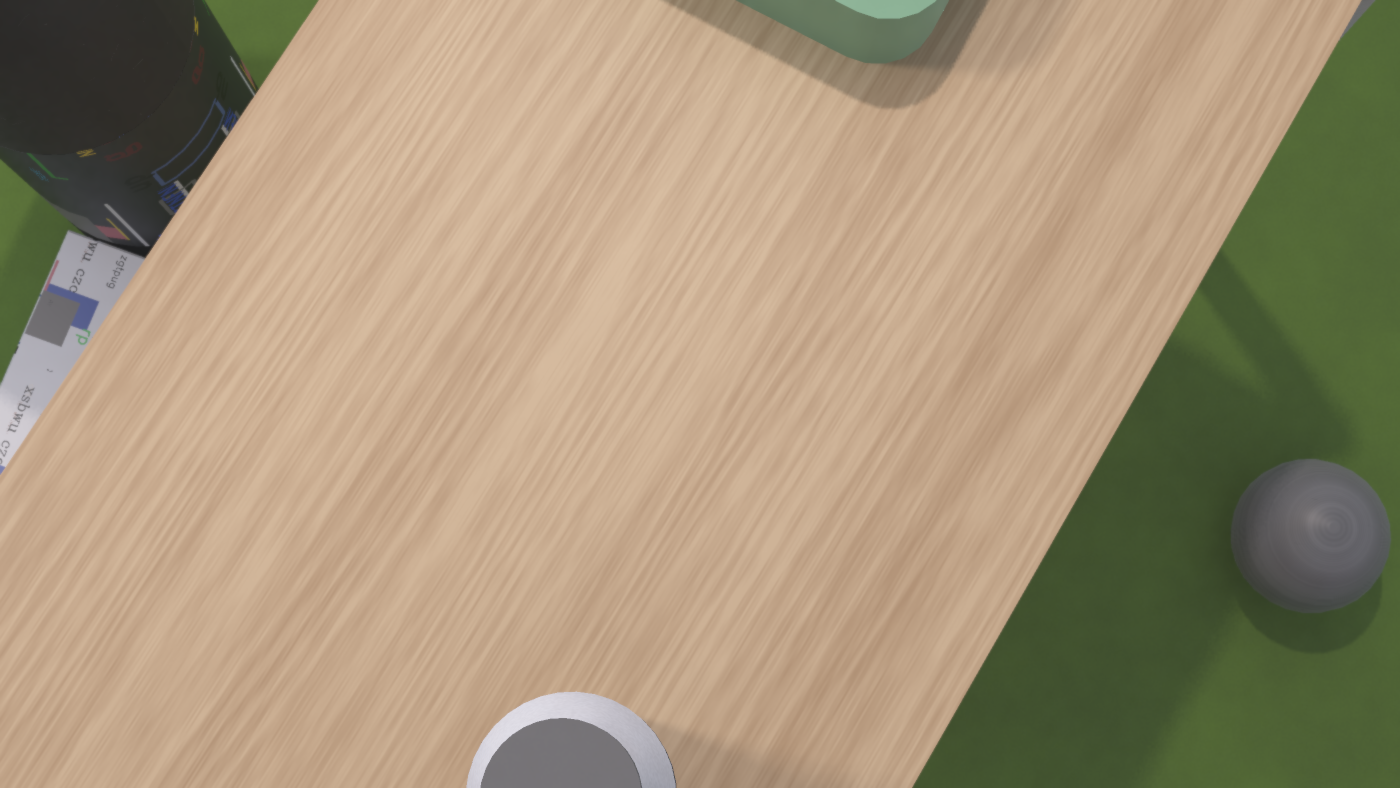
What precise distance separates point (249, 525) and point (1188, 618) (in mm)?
408

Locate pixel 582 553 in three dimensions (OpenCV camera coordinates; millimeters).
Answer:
(-29, 39, 509)

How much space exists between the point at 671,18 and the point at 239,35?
34.1 centimetres

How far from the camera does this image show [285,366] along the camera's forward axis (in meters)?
0.517

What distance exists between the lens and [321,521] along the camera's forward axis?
0.510 metres

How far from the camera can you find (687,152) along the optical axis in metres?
0.528

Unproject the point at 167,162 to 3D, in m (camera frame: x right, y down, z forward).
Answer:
(-0.179, -0.078, 0.693)

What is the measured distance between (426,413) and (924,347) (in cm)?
12.6

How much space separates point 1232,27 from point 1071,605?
1.001 ft

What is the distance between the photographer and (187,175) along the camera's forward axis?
714 mm

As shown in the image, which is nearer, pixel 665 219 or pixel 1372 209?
pixel 665 219

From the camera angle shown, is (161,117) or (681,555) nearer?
(681,555)

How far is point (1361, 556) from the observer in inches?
28.98

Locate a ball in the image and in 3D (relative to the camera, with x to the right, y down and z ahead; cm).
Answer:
(1310, 536), at (21.8, 5.1, 73.4)

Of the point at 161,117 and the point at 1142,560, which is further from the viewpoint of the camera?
the point at 1142,560

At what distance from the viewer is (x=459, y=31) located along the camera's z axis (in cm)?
53.3

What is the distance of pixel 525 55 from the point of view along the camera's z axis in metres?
0.532

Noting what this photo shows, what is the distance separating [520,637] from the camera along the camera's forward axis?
1.657ft
